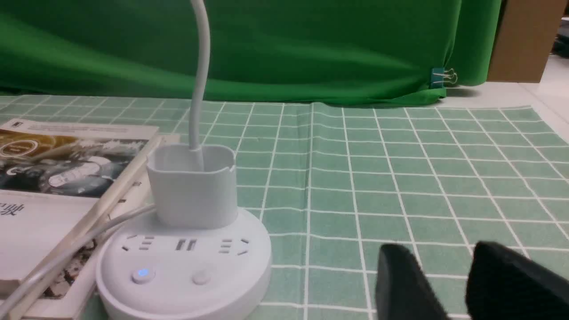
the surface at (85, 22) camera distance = 26 inches
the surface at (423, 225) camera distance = 16 inches
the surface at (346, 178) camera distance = 19 inches
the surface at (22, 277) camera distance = 11 inches
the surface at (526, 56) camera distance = 28 inches
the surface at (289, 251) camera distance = 14 inches
